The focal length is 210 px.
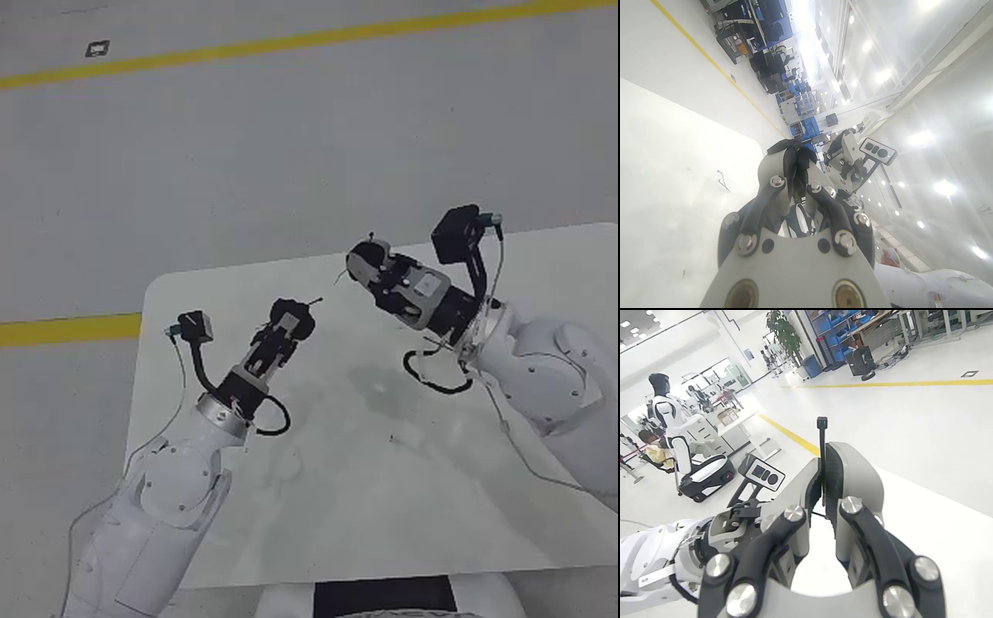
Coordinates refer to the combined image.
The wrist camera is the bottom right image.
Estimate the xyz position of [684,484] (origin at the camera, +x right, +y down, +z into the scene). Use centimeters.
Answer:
(-155.0, 24.9, 277.6)

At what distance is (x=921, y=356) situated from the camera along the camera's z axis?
114.68 inches

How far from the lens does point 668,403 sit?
249.5cm

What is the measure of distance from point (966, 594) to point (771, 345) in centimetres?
759.8

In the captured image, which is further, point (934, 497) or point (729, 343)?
point (729, 343)

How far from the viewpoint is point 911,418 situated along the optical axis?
1.917 m

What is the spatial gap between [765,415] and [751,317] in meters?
3.984

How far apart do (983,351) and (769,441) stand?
297.1 centimetres

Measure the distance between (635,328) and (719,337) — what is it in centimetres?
232.0

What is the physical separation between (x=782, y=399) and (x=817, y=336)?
1.739m

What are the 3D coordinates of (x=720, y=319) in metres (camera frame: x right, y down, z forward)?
(-2.663, -4.536, 6.479)

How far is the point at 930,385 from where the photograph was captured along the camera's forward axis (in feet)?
7.198

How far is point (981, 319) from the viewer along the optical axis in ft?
8.805

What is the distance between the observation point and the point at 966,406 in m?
1.632

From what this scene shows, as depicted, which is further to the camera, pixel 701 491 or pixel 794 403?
pixel 794 403

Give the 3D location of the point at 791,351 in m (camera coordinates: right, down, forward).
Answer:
(-0.397, -3.110, 5.581)

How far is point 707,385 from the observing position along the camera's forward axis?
22.337ft

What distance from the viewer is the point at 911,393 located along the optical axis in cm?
226.2

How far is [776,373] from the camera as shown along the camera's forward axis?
6.874 meters

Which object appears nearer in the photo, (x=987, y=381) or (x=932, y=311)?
(x=987, y=381)

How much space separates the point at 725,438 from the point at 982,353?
3802mm

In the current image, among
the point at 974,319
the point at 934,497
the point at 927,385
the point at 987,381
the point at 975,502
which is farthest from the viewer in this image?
the point at 974,319

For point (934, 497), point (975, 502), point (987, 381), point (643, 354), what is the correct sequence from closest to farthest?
point (934, 497), point (975, 502), point (987, 381), point (643, 354)
